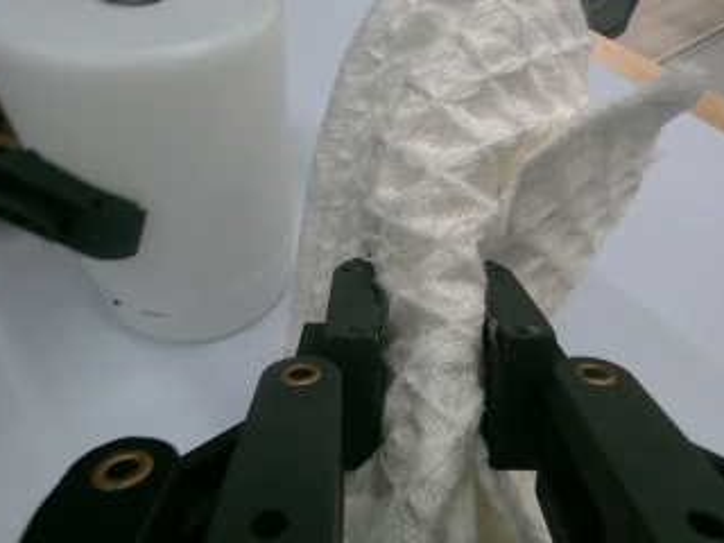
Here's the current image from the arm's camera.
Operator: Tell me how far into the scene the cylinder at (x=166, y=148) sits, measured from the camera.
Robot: It's 5.2in away.
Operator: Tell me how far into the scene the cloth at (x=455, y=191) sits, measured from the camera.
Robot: It's 3.6in away.
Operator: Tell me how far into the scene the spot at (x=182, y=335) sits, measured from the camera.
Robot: It's 7.9in away.
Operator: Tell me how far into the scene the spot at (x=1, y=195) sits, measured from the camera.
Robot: It's 5.1in away.
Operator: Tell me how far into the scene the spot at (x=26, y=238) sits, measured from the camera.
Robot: It's 9.3in away.
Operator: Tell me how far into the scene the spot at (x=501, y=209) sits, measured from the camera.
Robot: It's 4.0in away.
